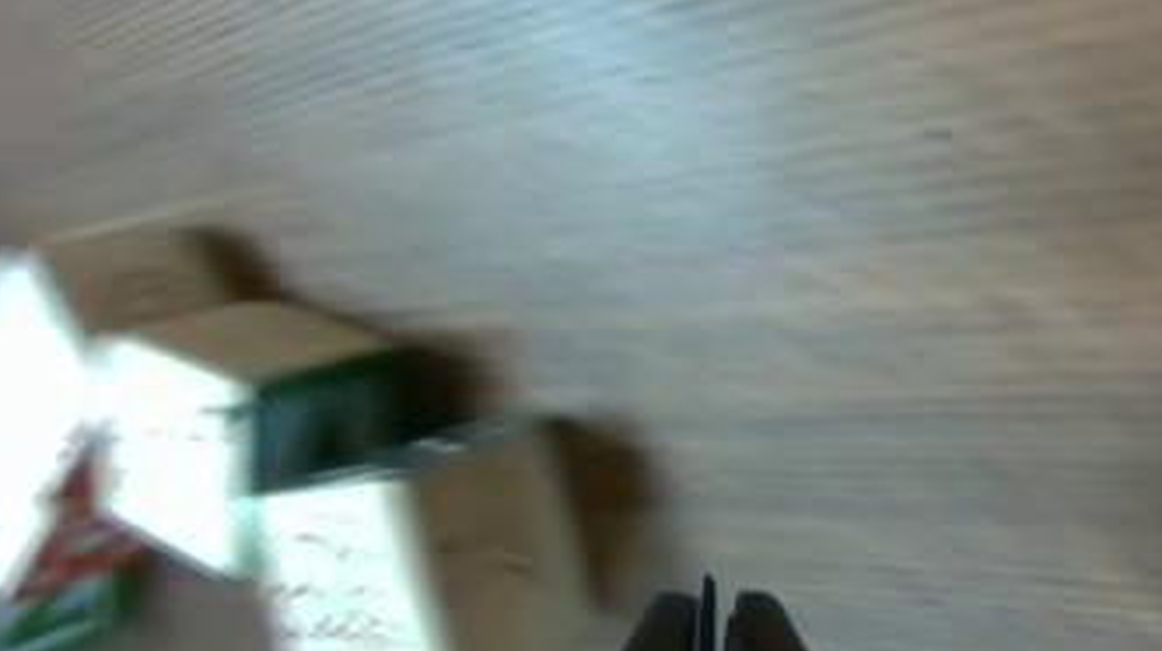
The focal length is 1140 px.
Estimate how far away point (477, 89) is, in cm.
16.1
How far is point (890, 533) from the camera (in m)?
0.14
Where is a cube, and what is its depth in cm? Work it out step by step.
Location: (421, 558)
Endpoints: (271, 629), (572, 536)
Size in pixels = sqrt((572 - 271)**2 + (629 - 536)**2) = 315 px
Real size ~ 4.1 cm
Depth = focal length * real size / size in pixels = 1140 * 4.1 / 315 = 14.8 cm
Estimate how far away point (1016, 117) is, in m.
0.12
